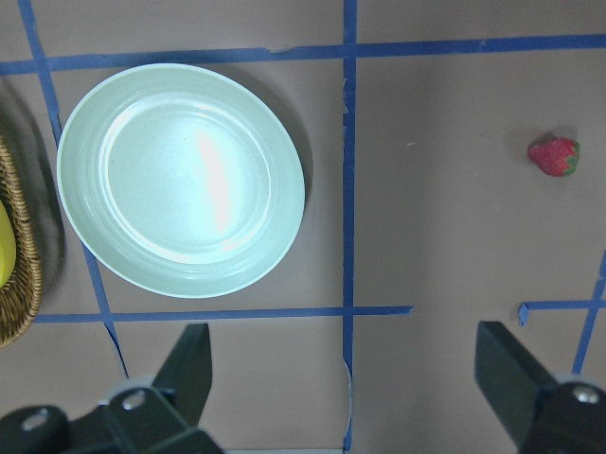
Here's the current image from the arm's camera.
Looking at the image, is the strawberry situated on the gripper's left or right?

right

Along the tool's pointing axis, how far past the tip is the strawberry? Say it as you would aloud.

eight inches

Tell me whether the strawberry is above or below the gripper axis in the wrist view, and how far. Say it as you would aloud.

up by two inches

